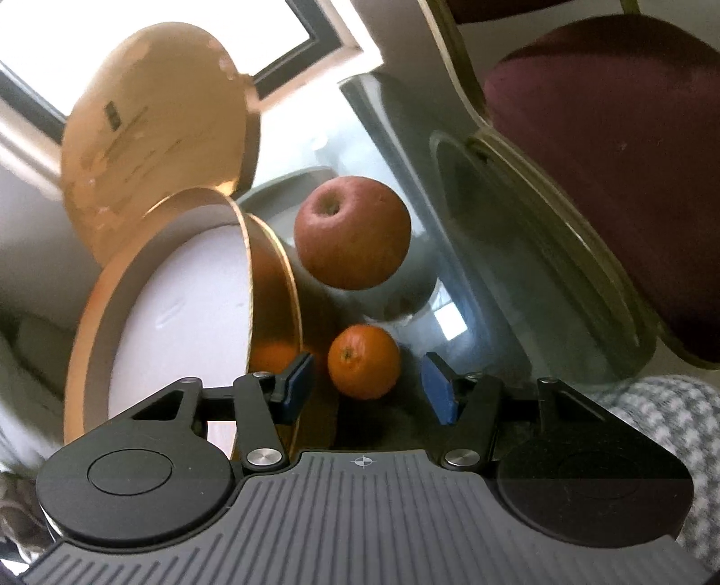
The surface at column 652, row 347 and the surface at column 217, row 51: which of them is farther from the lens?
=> the surface at column 217, row 51
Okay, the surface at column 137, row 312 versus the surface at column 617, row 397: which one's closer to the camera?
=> the surface at column 617, row 397
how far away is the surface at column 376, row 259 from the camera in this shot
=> 20.3 cm
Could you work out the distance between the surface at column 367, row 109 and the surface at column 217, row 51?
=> 20.0 cm
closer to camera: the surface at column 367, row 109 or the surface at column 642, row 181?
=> the surface at column 642, row 181
